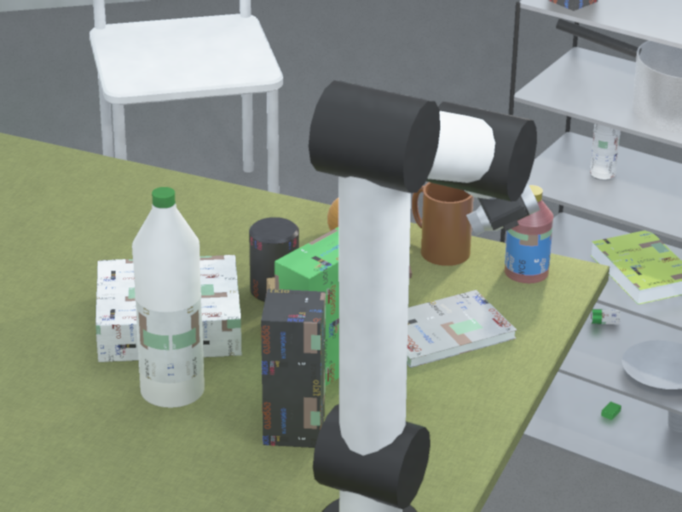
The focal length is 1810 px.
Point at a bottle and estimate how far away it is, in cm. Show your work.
Position in the image: (530, 245)
Endpoints: (506, 232), (551, 236)
Size in the image = √((551 - 506)² + (236 - 232)²) = 45 px
True size ≈ 6.8 cm
Distance from the camera = focal length × true size / size in the image = 1810 × 6.8 / 45 = 273.5 cm
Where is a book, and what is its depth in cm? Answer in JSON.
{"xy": [453, 328], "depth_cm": 261.4}
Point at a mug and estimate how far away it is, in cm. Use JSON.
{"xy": [444, 224], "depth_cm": 275.0}
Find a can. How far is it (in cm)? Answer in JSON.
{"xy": [268, 249], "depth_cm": 264.0}
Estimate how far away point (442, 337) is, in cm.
259.3
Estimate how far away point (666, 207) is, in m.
3.613
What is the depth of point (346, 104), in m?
1.888
